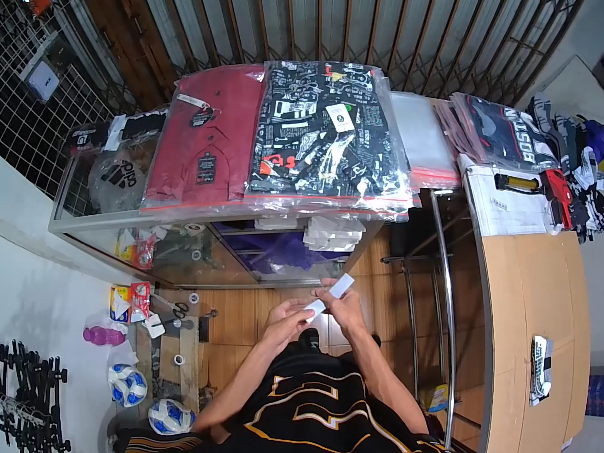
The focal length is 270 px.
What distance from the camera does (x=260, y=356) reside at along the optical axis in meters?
0.48

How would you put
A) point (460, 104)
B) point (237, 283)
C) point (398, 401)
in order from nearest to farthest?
point (398, 401)
point (460, 104)
point (237, 283)

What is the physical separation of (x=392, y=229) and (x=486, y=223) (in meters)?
0.96

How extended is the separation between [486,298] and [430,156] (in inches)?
18.49

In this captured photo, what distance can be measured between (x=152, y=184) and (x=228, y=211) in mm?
183

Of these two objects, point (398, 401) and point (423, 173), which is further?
point (423, 173)

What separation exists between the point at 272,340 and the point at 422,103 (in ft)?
3.19

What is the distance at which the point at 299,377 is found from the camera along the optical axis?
45.9 cm

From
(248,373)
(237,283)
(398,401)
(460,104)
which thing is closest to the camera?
(398,401)

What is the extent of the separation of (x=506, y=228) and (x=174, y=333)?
150.3 cm

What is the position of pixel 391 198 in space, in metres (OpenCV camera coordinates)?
(0.164, -0.053, 0.482)

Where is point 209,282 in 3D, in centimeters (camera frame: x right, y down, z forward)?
(-53.8, 32.3, 149.8)

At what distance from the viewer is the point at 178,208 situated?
48.5cm

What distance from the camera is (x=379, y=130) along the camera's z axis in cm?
50.1

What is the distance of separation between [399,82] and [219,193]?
174.8 cm

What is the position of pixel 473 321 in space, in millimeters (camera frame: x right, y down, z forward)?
(1041, 564, 1329)

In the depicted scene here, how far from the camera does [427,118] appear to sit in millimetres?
873

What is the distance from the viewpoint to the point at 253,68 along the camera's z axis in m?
0.58

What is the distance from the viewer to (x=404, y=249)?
153.9 centimetres

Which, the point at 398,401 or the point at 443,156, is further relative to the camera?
the point at 443,156

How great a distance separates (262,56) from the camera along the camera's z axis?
1.51m

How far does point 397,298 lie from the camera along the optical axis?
1.50 metres
